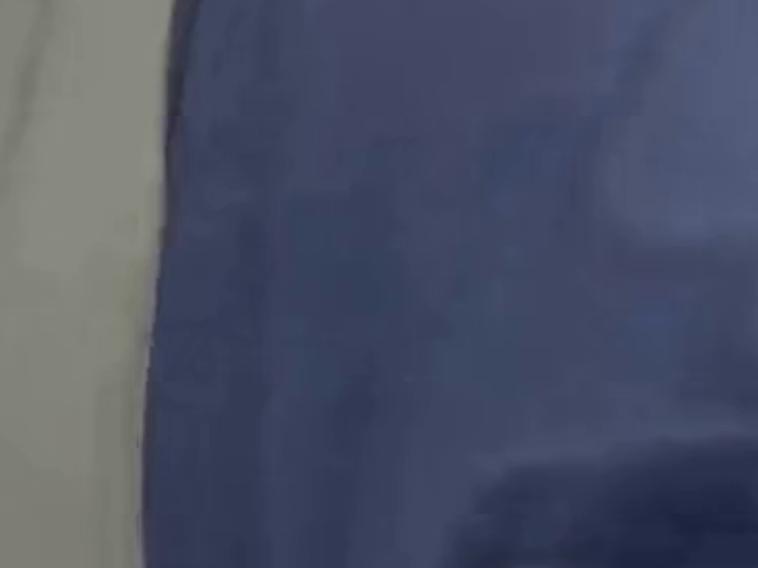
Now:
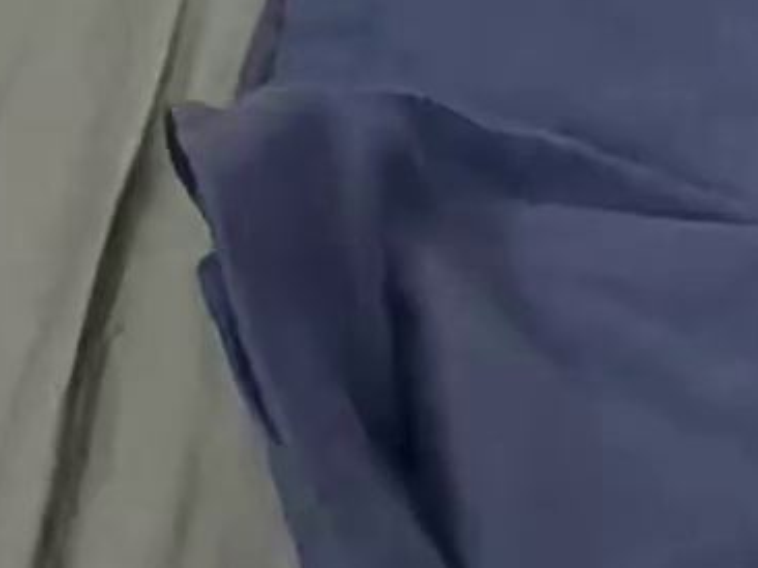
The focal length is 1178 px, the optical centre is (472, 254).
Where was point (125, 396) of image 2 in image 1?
out of view
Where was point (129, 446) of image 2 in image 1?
out of view
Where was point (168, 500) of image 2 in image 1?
out of view
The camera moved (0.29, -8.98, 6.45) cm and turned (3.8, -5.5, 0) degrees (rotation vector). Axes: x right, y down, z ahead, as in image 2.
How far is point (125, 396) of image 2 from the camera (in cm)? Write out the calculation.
In image 1: out of view, so can't triangulate
Estimated depth ≈ 21.3 cm
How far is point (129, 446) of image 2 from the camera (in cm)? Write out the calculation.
In image 1: out of view, so can't triangulate
Estimated depth ≈ 20.8 cm
